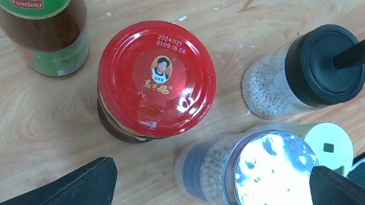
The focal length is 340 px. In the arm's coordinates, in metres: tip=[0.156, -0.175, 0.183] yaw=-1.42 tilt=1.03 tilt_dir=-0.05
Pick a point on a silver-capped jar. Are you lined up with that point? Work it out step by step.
Silver-capped jar: pixel (267, 180)
Where the gripper would land if it went straight down: (151, 168)
Gap right in the image ≈ 0.042 m
Gap up in the image ≈ -0.005 m
Image right, in the arm's axes = (cos(yaw), sin(yaw)) = (cos(-1.42), sin(-1.42)) = (0.150, -0.989)
Image up, in the arm's axes = (-sin(yaw), cos(yaw)) = (0.989, 0.150)
Move = gap right · image right + gap up · image up = 0.042 · (0.150, -0.989) + (-0.005) · (0.989, 0.150) = (0.001, -0.042) m
Goal = tip + move = (0.156, -0.175) + (0.001, -0.042) = (0.157, -0.217) m
Distance to move = √(0.001² + (-0.042)²) = 0.042 m
Lined up (within 0.02 m)? 0.042 ≥ 0.02, so no
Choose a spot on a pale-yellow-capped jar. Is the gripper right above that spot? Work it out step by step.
Pale-yellow-capped jar: pixel (332, 144)
Where the gripper would land if it went straight down: (151, 168)
Gap right in the image ≈ 0.117 m
Gap up in the image ≈ 0.020 m
Image right, in the arm's axes = (cos(yaw), sin(yaw)) = (cos(-1.42), sin(-1.42)) = (0.150, -0.989)
Image up, in the arm's axes = (-sin(yaw), cos(yaw)) = (0.989, 0.150)
Move = gap right · image right + gap up · image up = 0.117 · (0.150, -0.989) + 0.020 · (0.989, 0.150) = (0.037, -0.113) m
Goal = tip + move = (0.156, -0.175) + (0.037, -0.113) = (0.193, -0.288) m
Distance to move = √(0.037² + (-0.113)²) = 0.119 m
Lined up (within 0.02 m)? 0.119 ≥ 0.02, so no
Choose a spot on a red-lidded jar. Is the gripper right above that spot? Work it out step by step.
Red-lidded jar: pixel (157, 78)
Where the gripper would land if it went straight down: (151, 168)
Gap right in the image ≈ -0.020 m
Gap up in the image ≈ 0.049 m
Image right, in the arm's axes = (cos(yaw), sin(yaw)) = (cos(-1.42), sin(-1.42)) = (0.150, -0.989)
Image up, in the arm's axes = (-sin(yaw), cos(yaw)) = (0.989, 0.150)
Move = gap right · image right + gap up · image up = -0.020 · (0.150, -0.989) + 0.049 · (0.989, 0.150) = (0.045, 0.027) m
Goal = tip + move = (0.156, -0.175) + (0.045, 0.027) = (0.201, -0.148) m
Distance to move = √(0.045² + 0.027²) = 0.052 m
Lined up (within 0.02 m)? 0.052 ≥ 0.02, so no
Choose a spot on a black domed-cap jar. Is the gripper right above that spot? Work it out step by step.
Black domed-cap jar: pixel (322, 67)
Where the gripper would land if it went straight down: (151, 168)
Gap right in the image ≈ 0.107 m
Gap up in the image ≈ 0.077 m
Image right, in the arm's axes = (cos(yaw), sin(yaw)) = (cos(-1.42), sin(-1.42)) = (0.150, -0.989)
Image up, in the arm's axes = (-sin(yaw), cos(yaw)) = (0.989, 0.150)
Move = gap right · image right + gap up · image up = 0.107 · (0.150, -0.989) + 0.077 · (0.989, 0.150) = (0.092, -0.094) m
Goal = tip + move = (0.156, -0.175) + (0.092, -0.094) = (0.248, -0.269) m
Distance to move = √(0.092² + (-0.094)²) = 0.132 m
Lined up (within 0.02 m)? 0.132 ≥ 0.02, so no
